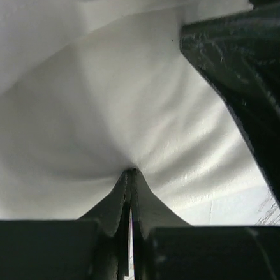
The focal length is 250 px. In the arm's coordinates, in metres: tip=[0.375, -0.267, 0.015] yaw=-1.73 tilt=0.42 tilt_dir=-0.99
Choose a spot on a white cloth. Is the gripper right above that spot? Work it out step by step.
White cloth: at (118, 99)
Spot straight below the gripper: (131, 176)
Offset right in the picture ≈ -0.006 m
Offset up in the picture ≈ 0.053 m
Picture right, in the arm's axes = (cos(yaw), sin(yaw)) = (cos(-1.73), sin(-1.73)) = (-0.159, -0.987)
Picture up, in the arm's axes = (-sin(yaw), cos(yaw)) = (0.987, -0.159)
Move = offset right · picture right + offset up · picture up = -0.006 · (-0.159, -0.987) + 0.053 · (0.987, -0.159) = (0.053, -0.003) m
Target = tip + move = (0.375, -0.267) + (0.053, -0.003) = (0.428, -0.270) m
Length of the move = √(0.053² + (-0.003)²) = 0.053 m
Lined up (within 0.02 m)? 0.053 ≥ 0.02, so no
